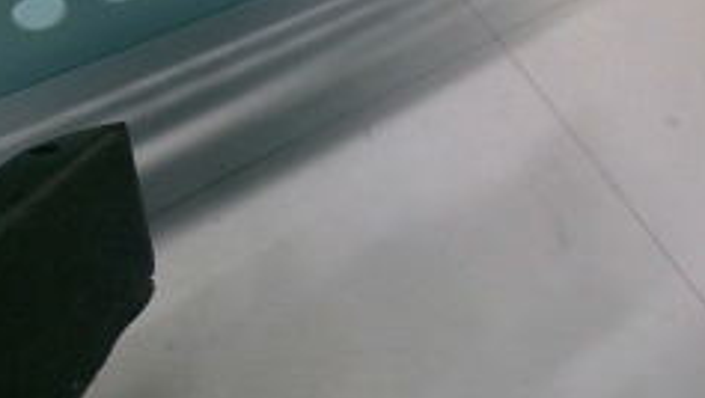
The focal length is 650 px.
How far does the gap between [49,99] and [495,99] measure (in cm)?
9.6

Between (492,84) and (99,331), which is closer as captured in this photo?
(99,331)

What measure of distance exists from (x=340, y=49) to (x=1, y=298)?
103mm

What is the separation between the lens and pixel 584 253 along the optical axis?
0.137 metres

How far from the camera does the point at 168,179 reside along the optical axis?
0.445 ft

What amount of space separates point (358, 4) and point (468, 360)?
0.287 ft

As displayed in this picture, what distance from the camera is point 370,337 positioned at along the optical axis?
12.7 centimetres

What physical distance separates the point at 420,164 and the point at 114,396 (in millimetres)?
75

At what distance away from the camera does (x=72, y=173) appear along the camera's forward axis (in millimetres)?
73

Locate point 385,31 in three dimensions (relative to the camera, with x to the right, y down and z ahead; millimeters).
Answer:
(8, -40, 154)

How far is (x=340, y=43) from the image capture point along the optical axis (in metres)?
0.152

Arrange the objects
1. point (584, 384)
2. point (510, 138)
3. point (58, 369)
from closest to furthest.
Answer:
point (58, 369) < point (584, 384) < point (510, 138)

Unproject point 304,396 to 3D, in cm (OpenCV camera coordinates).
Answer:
(-0.9, 3.7, 12.2)

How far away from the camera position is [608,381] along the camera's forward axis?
12.7 centimetres

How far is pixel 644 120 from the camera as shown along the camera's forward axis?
152mm

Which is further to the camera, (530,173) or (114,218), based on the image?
(530,173)

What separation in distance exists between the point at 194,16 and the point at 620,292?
112 mm

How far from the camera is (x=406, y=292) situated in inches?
5.14

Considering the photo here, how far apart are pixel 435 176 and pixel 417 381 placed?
0.044 meters

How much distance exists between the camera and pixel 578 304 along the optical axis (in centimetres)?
13.3

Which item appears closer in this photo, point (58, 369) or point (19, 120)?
point (58, 369)

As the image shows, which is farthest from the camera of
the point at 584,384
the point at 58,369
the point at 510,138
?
the point at 510,138

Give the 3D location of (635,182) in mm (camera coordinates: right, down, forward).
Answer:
(66, -4, 145)
